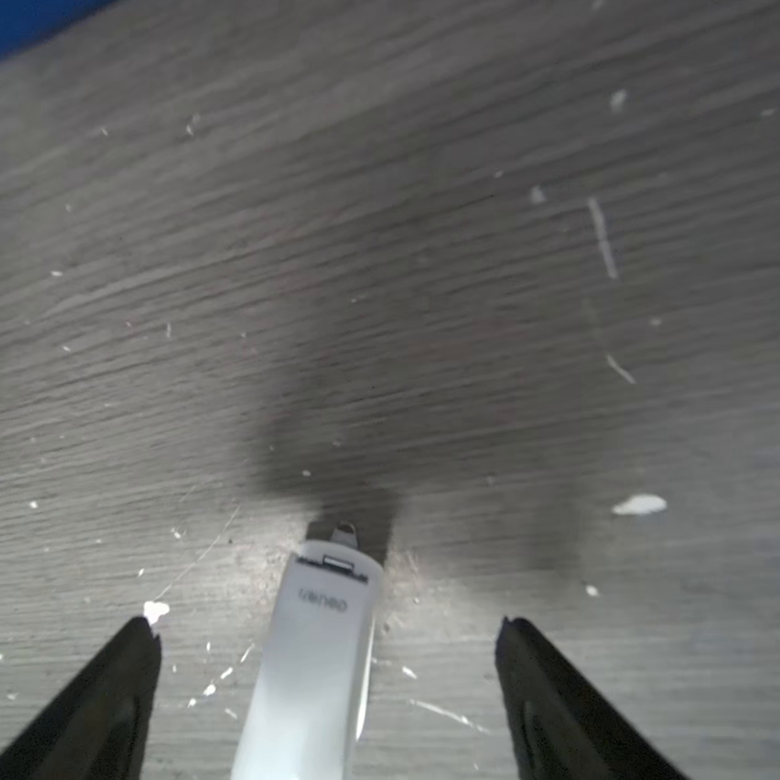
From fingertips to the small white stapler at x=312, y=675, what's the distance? Approx. 10 mm.
